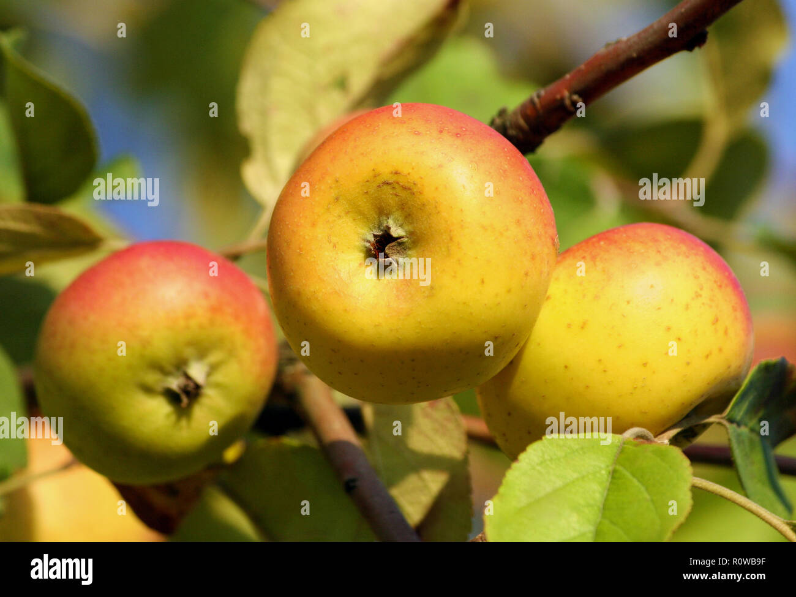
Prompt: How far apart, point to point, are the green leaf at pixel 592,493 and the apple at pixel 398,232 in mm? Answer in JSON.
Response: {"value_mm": 77}

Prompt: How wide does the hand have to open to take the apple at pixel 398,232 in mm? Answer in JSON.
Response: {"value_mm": 70}

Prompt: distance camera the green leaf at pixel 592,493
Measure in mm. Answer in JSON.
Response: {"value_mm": 282}

